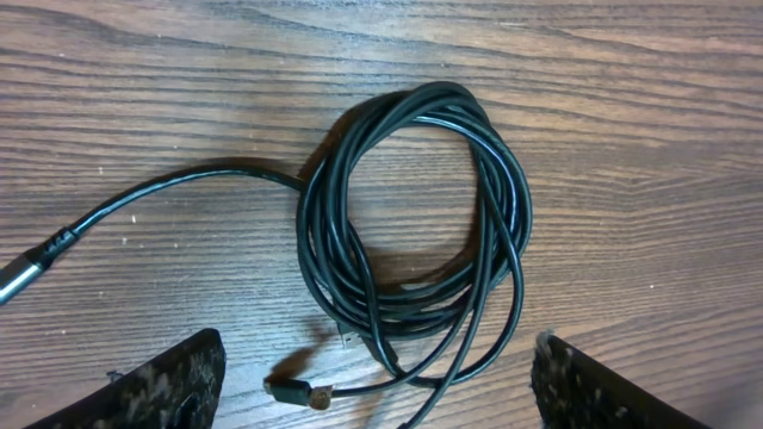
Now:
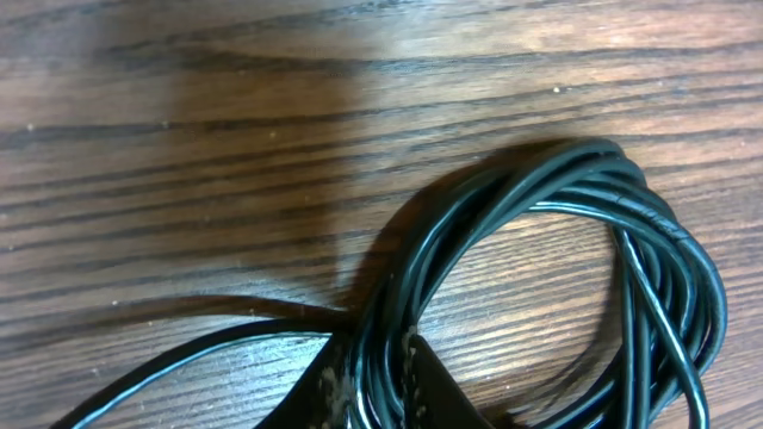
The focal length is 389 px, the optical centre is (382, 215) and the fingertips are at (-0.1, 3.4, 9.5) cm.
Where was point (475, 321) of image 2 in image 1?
[391, 209]
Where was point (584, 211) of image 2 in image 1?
[450, 126]
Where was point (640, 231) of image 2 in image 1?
[482, 144]
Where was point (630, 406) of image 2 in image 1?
[479, 275]
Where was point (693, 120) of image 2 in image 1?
[527, 98]
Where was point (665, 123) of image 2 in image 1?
[510, 97]
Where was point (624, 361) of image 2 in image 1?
[479, 249]
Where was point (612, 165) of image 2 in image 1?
[467, 102]
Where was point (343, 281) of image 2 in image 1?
[307, 160]
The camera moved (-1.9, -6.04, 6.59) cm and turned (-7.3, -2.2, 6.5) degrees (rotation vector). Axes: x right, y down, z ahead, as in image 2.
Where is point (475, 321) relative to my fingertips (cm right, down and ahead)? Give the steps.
In image 1: (391, 209)
Lens distortion: small
Without the rotation = (391, 209) rotated by (7.3, 2.2, -6.5) degrees = (403, 157)
Parallax in y = 157 - 321 = -164 px
Pixels from centre = 157 - 215 = -58 px
Depth = (focal length * move down - pixels from centre * move ahead) / parallax = (389 * (-6.04) - (-58) * 6.59) / (-164) = (-2349.56 - (-382.22)) / (-164) = -1967.34 / (-164) = 12.0 cm
Right of the camera = (x - centre x) * depth / focal length = (475 - 382) * 12.0 / 389 = 2.9 cm
Down from the camera = (y - centre y) * depth / focal length = (321 - 215) * 12.0 / 389 = 3.3 cm
Offset = (right, down, depth) - fingertips = (2.9, 3.3, 12.0) - (-0.1, 3.4, 9.5) = (3.0, -0.1, 2.5) cm
Between the fingers? no
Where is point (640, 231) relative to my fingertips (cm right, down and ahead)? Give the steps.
In image 1: (482, 144)
Lens distortion: small
Without the rotation = (482, 144) rotated by (7.3, 2.2, -6.5) degrees = (490, 78)
Parallax in y = 78 - 231 = -153 px
Pixels from centre = 78 - 215 = -137 px
Depth = (focal length * move down - pixels from centre * move ahead) / parallax = (389 * (-6.04) - (-137) * 6.59) / (-153) = (-2349.56 - (-902.83)) / (-153) = -1446.73 / (-153) = 9.5 cm
Right of the camera = (x - centre x) * depth / focal length = (640 - 382) * 9.5 / 389 = 6.3 cm
Down from the camera = (y - centre y) * depth / focal length = (231 - 215) * 9.5 / 389 = 0.4 cm
Offset = (right, down, depth) - fingertips = (6.3, 0.4, 9.5) - (-0.1, 3.4, 9.5) = (6.4, -3.0, 0.0) cm
Between the fingers? no
